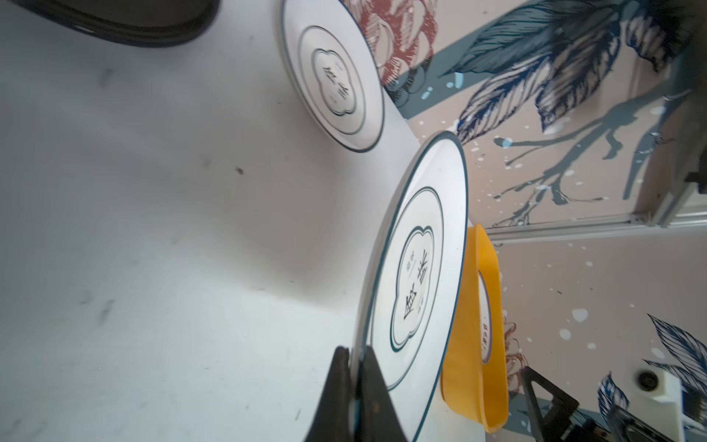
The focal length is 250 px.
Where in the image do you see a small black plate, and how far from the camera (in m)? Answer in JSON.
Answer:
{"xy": [126, 23], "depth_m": 0.139}

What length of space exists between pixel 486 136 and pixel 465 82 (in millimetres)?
140

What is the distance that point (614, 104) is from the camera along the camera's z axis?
16.21 inches

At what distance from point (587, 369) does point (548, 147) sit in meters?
0.521

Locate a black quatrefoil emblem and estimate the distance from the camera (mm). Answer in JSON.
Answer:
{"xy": [417, 275], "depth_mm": 170}

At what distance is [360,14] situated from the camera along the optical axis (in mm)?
341

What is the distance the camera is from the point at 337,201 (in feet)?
0.929

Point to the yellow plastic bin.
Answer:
(486, 268)

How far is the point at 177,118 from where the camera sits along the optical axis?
0.532 ft

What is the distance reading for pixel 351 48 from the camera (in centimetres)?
33.0

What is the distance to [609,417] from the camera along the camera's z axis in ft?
0.700

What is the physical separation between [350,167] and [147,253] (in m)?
0.220

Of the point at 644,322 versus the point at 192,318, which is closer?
the point at 192,318

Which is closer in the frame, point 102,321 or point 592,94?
point 102,321

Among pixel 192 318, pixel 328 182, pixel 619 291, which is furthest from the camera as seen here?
pixel 619 291

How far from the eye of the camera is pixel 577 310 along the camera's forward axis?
0.655 metres

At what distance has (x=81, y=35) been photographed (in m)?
0.131

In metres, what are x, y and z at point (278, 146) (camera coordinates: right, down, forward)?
(-0.067, -0.058, 0.225)

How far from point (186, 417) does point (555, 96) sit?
595mm

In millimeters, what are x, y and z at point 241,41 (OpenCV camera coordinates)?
(-93, -136, 207)
